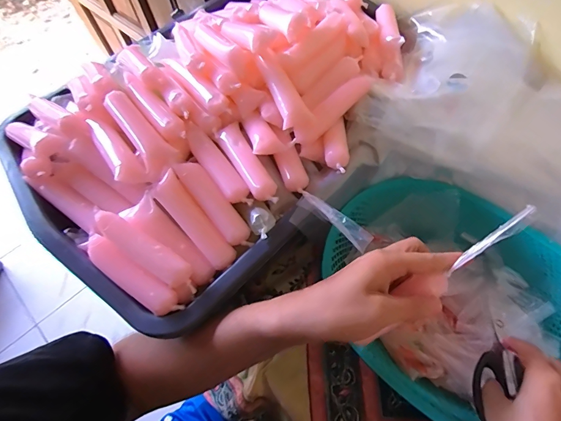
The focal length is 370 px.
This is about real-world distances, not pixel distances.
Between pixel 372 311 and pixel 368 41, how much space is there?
34.7cm

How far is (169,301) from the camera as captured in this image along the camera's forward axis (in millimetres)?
341

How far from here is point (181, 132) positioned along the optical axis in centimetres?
39.6

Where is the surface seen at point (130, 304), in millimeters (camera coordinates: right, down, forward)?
(-136, 86, 351)

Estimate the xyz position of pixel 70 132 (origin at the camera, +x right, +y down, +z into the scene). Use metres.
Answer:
(-0.224, -0.084, 0.418)

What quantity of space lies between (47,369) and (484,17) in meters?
0.581

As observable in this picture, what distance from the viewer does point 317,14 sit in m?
0.455

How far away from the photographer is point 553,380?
0.262 meters

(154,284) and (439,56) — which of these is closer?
(154,284)

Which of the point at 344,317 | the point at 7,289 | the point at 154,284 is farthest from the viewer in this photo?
the point at 7,289

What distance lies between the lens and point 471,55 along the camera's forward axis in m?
0.412

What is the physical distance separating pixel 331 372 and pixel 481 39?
1.412 feet

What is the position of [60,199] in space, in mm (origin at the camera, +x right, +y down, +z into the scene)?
(-239, -12, 427)

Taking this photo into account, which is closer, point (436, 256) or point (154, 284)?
point (436, 256)

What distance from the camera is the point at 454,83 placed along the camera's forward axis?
40.9cm

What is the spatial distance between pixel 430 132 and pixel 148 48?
384mm

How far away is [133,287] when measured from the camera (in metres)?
0.344

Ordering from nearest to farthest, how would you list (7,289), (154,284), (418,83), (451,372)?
(154,284) → (451,372) → (418,83) → (7,289)

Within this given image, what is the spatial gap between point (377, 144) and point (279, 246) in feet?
0.521

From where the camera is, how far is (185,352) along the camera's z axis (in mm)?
352

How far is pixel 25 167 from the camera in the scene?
412 mm

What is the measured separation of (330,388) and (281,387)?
0.189ft
